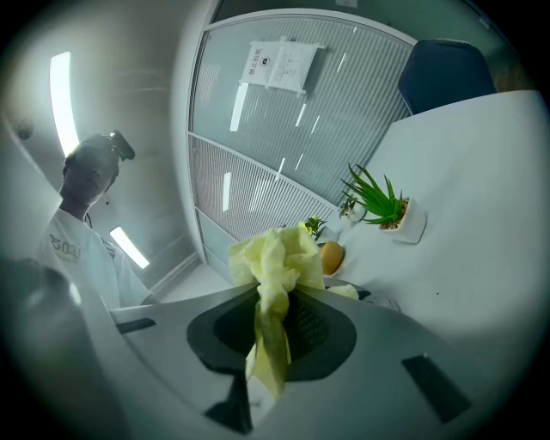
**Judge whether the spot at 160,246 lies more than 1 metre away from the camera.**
yes

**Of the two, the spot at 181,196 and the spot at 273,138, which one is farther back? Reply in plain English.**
That's the spot at 181,196.

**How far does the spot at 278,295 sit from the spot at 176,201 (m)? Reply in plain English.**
2.96 metres

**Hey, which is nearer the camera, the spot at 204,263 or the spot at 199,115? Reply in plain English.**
The closer one is the spot at 199,115.

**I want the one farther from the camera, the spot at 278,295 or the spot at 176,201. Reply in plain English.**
It's the spot at 176,201.

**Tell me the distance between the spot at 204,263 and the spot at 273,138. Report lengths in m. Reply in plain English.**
3.69 metres

